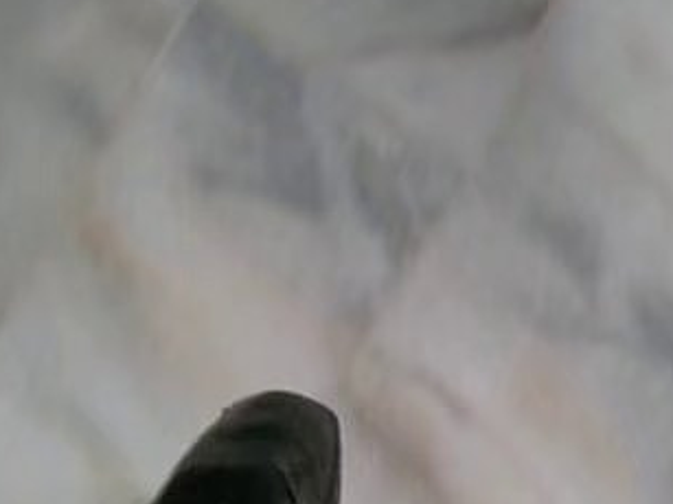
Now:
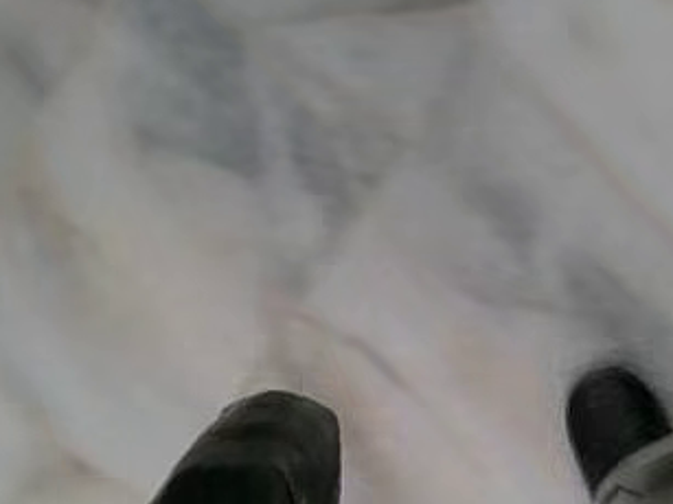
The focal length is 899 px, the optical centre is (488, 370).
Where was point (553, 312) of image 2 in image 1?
[620, 343]
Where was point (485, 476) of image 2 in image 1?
out of view
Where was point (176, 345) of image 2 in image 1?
[241, 382]
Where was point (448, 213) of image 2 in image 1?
[512, 246]
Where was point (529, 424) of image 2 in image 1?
[598, 455]
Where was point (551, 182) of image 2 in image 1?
[615, 214]
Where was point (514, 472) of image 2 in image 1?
[583, 503]
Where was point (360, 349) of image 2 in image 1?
[426, 383]
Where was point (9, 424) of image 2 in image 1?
[75, 463]
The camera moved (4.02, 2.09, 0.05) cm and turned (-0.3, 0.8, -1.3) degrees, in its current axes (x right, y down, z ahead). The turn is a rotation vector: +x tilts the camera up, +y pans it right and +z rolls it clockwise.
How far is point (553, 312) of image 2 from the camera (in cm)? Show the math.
In image 1: (620, 343)
Lens distortion: small
Without the rotation = (620, 343) rotated by (0.3, -0.8, 1.3) degrees = (608, 341)
Parallax in x = 608 - 553 = 55 px
Pixels from centre = 608 - 488 = 120 px
Depth = (focal length * move right - pixels from centre * move ahead) / parallax = (899 * 4.02 - 120 * 0.05) / 55 = (3613.98 - 6) / 55 = 3607.98 / 55 = 65.6 cm
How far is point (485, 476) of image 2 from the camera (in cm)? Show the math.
In image 1: out of view, so can't triangulate
Estimated depth ~ 66.3 cm
